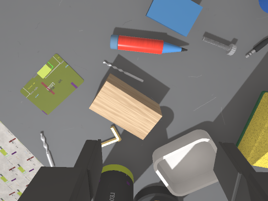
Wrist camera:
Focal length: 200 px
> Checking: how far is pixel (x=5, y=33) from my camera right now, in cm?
26.5 cm
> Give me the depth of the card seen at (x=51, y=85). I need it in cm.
29.1 cm
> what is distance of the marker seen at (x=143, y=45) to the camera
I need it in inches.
9.9 in
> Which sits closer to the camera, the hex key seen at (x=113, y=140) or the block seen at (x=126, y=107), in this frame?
the block
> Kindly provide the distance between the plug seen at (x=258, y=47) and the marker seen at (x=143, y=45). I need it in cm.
15.4 cm
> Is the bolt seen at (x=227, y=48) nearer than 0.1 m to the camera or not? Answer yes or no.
no
